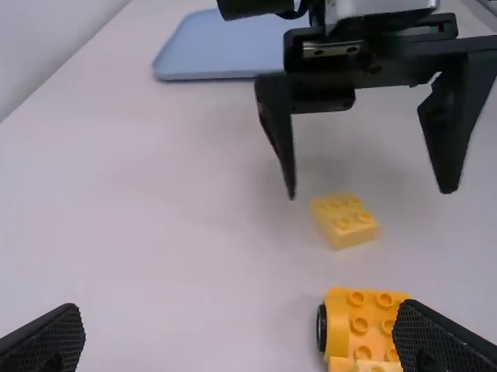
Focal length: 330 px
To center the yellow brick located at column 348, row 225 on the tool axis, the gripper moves 7.9cm to the right and 4.6cm down.
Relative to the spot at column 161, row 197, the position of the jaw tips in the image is lower.
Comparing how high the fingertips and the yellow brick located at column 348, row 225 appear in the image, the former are lower.
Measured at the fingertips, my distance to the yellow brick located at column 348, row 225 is 16.1cm.
